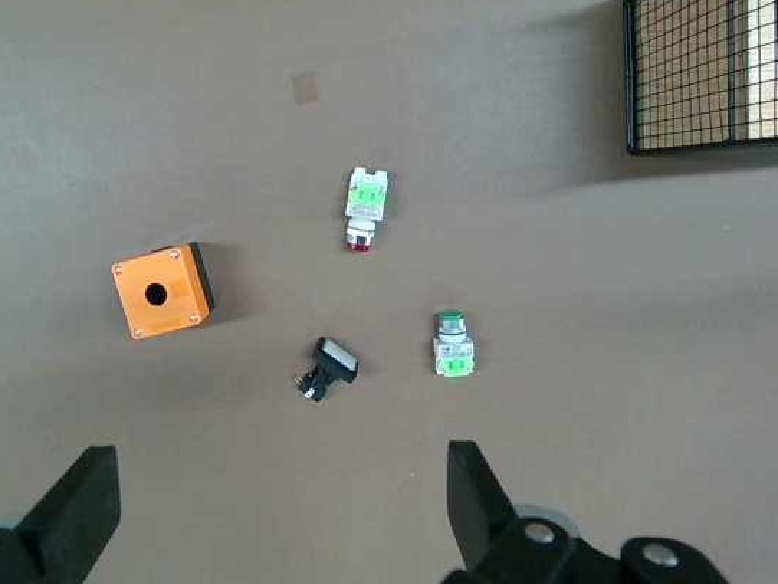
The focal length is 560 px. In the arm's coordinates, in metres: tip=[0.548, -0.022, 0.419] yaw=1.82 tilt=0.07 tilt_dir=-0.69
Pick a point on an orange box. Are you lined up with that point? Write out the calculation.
Orange box: at (163, 285)
Where the gripper would land: (334, 252)
Offset right in the image: about -0.163 m
Offset up in the image: about -0.020 m
Image right, in the arm's axes = (cos(yaw), sin(yaw)) = (cos(1.82), sin(1.82)) = (-0.247, 0.969)
Image up, in the arm's axes = (-sin(yaw), cos(yaw)) = (-0.969, -0.247)
Move = offset right * image right + offset up * image up = -0.163 * (-0.247, 0.969) + (-0.020) * (-0.969, -0.247) = (0.060, -0.153) m
Target = tip + move = (0.548, -0.022) + (0.060, -0.153) = (0.608, -0.175) m
Length of the move = sqrt(0.060^2 + (-0.153)^2) = 0.164 m
Lined up (within 0.02 m)? 0.164 >= 0.02, so no
